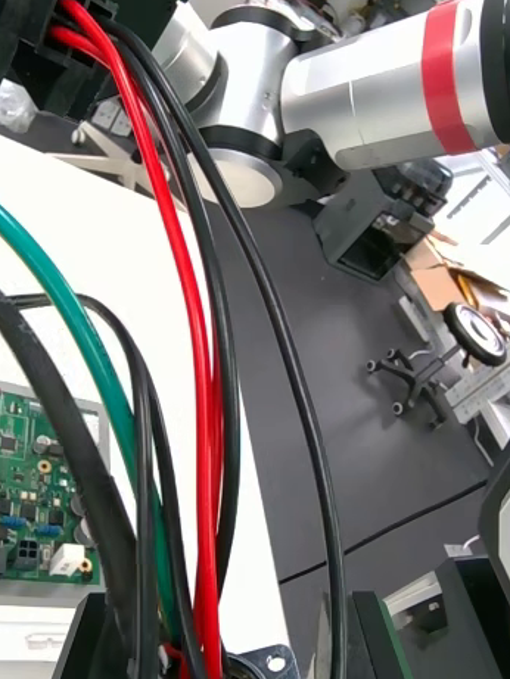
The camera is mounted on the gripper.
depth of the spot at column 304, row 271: 295 centimetres.
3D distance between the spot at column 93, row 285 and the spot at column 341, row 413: 169 centimetres.
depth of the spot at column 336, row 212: 313 centimetres.
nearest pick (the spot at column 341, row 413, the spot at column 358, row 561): The spot at column 358, row 561.
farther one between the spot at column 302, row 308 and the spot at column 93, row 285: The spot at column 302, row 308.
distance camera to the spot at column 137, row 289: 84 centimetres.
